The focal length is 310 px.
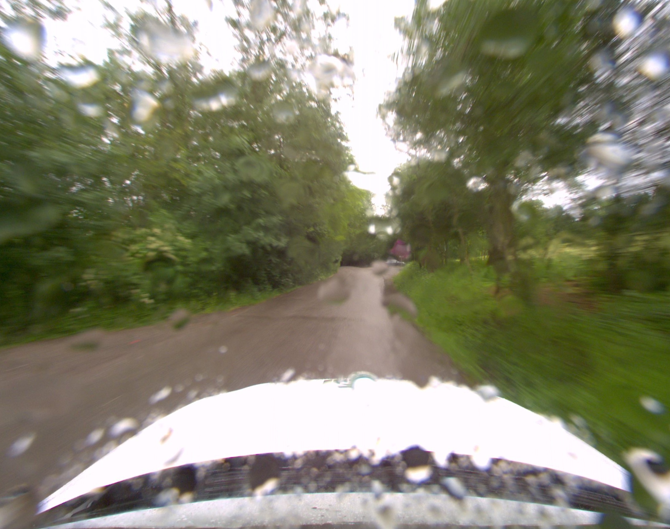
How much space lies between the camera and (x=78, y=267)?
10892 millimetres

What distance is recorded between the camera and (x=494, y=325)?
6.10 m

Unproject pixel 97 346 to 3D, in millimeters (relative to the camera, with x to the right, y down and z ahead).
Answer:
(-5658, 1933, 7522)

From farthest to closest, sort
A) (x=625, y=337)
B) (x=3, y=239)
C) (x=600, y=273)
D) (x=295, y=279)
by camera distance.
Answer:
(x=295, y=279) → (x=3, y=239) → (x=600, y=273) → (x=625, y=337)

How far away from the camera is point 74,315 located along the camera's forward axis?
9.52m

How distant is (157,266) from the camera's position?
10266 millimetres

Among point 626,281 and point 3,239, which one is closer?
point 626,281

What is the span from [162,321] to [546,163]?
11.0m

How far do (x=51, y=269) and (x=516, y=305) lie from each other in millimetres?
13402

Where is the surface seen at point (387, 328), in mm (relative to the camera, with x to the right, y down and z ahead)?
(1285, 1553, 7566)

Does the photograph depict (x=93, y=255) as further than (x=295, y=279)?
No

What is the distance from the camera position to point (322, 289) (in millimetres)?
18250

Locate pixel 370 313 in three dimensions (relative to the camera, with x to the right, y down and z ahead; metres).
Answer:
(1.16, 1.56, 9.94)

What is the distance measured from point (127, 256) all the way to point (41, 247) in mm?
2718

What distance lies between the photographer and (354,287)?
19.1 metres

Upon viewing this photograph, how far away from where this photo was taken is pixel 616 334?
13.1 feet

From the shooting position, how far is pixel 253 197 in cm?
1417

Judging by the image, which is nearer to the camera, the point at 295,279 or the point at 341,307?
the point at 341,307

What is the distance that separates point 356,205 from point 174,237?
21.6 metres

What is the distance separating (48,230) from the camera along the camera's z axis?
10.3 meters

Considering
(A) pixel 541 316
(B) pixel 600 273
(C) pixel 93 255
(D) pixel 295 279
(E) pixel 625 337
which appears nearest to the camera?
(E) pixel 625 337

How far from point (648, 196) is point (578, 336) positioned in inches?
121

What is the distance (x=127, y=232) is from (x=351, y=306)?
26.7ft
